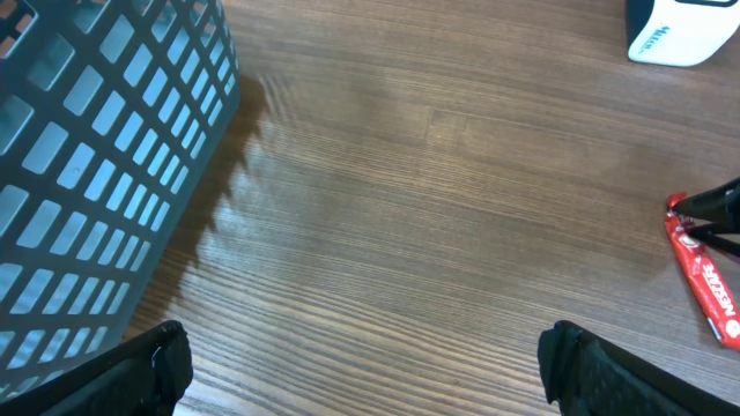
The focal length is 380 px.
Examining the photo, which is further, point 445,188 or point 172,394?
point 445,188

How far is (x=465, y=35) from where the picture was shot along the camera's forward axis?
44.8 cm

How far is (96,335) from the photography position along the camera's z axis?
0.933ft

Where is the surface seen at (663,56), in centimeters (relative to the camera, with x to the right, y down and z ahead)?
(33.2, -17.5, 42.3)

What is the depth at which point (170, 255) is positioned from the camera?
14.20 inches

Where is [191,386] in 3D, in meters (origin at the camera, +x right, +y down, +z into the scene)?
(-0.157, 0.155, 0.325)

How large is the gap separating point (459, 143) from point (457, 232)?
9.9cm

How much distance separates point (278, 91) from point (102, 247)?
242 millimetres

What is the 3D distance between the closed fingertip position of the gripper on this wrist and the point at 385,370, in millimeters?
259

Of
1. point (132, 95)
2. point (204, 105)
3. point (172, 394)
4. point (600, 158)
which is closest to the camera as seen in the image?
point (172, 394)

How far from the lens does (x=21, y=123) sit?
0.17 meters

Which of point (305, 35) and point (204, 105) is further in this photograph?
point (305, 35)

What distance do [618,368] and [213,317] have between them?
0.34m

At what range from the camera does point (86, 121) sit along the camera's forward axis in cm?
20.8

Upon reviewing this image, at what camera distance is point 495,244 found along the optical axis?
36.6 centimetres

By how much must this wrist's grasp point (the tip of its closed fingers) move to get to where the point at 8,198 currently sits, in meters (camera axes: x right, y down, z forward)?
(-0.175, -0.039, 0.085)

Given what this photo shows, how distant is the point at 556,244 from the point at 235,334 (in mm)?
316

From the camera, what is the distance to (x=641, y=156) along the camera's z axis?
397 mm

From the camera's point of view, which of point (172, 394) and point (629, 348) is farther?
point (629, 348)

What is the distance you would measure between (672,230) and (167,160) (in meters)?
0.47

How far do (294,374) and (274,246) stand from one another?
0.12 m

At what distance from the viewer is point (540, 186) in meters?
0.39

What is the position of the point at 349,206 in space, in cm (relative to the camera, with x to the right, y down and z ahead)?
(-2.2, -0.3, 37.8)

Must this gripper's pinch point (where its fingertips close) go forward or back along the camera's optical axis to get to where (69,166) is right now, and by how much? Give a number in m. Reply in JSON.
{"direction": "forward", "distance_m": 0.113}

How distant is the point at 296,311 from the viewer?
13.60 inches

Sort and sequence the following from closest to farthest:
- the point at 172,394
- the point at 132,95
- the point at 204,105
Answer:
the point at 172,394 → the point at 132,95 → the point at 204,105

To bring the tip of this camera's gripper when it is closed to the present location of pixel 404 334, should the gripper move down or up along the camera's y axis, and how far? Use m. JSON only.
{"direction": "down", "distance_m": 0.080}
